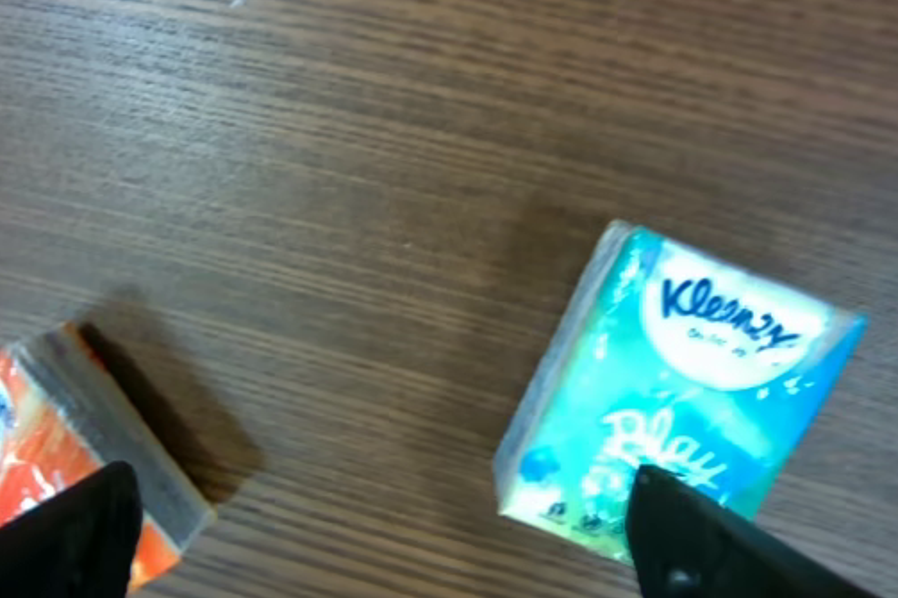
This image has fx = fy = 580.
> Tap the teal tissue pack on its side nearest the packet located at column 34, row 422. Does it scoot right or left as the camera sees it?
right
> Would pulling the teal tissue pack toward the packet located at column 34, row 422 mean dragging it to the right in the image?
no
